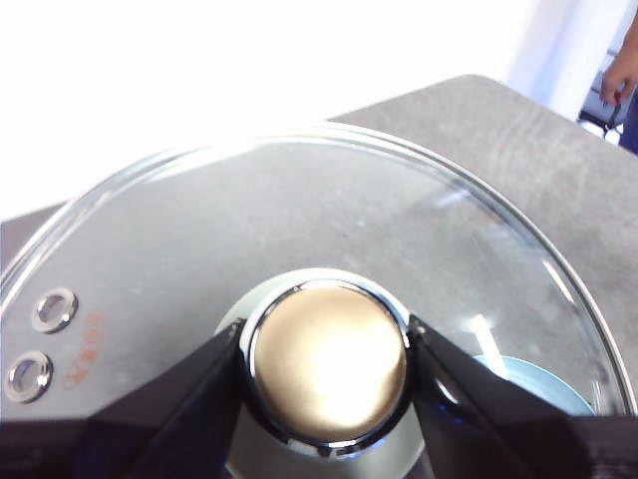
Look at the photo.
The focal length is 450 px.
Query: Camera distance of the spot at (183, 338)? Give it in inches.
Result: 21.6 inches
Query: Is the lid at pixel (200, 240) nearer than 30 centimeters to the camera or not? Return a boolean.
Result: false
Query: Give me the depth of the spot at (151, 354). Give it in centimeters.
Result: 53.0 centimeters
